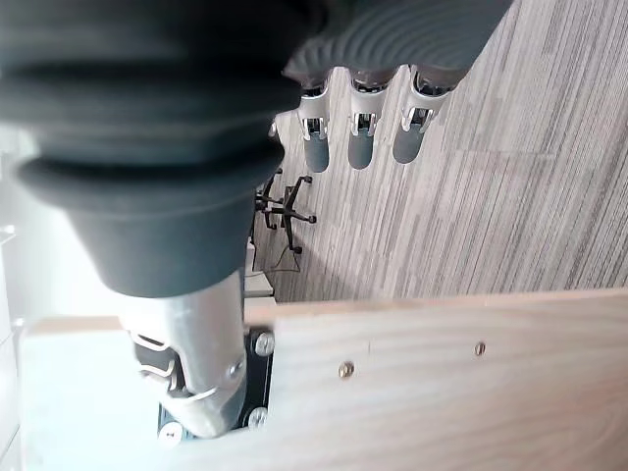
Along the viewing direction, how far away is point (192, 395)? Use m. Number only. 0.09
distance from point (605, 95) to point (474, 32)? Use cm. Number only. 88
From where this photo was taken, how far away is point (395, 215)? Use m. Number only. 1.11
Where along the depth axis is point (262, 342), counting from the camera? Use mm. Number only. 154
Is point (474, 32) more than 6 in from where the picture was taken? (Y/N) N
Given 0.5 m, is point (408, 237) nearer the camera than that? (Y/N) N
